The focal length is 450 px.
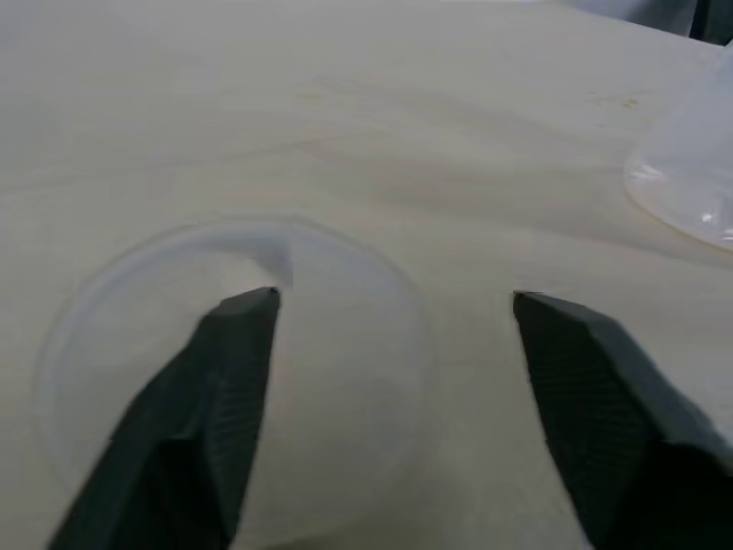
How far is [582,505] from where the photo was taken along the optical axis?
0.232ft

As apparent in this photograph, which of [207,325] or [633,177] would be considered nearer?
[207,325]

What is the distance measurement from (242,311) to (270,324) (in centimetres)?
1.4

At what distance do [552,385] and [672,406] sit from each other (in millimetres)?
23

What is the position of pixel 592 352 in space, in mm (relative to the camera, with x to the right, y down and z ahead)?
(35, 12, 70)

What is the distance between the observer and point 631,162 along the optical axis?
228 millimetres

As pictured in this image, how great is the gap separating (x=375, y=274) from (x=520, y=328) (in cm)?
5.9

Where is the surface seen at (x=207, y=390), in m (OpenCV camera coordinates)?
(-0.022, 0.016, 0.063)

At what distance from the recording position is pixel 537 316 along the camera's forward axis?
0.295ft

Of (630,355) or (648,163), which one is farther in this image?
(648,163)

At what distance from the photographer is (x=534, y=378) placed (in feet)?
0.30

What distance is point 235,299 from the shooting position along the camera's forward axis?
0.09m

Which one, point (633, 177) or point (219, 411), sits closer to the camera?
point (219, 411)

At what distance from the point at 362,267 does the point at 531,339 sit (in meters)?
0.07

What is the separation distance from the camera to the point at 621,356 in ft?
0.22

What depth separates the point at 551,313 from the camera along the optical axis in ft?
0.28

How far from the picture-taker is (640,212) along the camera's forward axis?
0.668 feet

